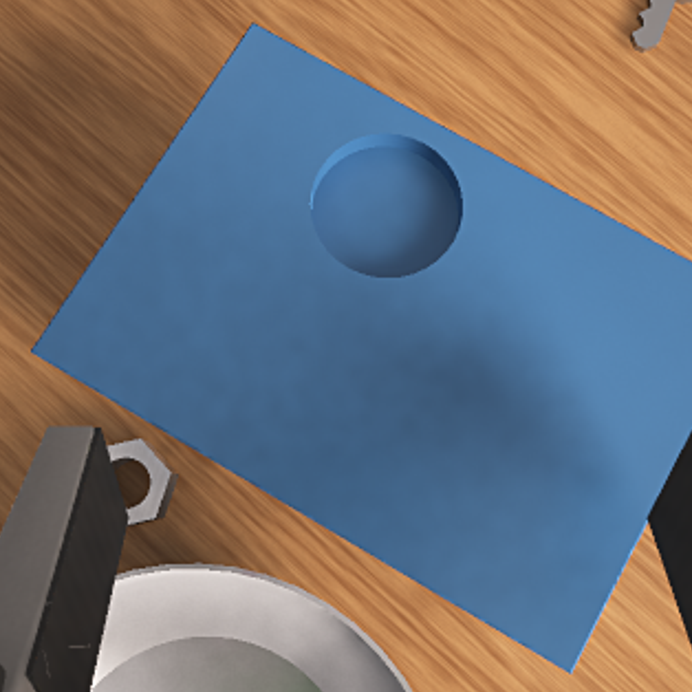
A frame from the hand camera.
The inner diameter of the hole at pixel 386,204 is 1 inch.
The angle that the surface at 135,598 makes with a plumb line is 34 degrees.
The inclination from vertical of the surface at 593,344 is 90 degrees.
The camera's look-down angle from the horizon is 77 degrees.
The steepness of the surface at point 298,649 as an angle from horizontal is 43 degrees.
